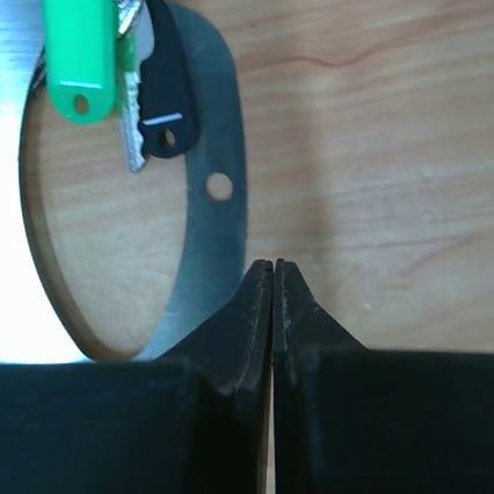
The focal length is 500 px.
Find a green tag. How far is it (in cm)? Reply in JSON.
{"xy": [78, 6], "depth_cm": 13.8}
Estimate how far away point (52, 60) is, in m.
0.144
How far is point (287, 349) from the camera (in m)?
0.081
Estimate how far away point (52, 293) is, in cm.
16.4
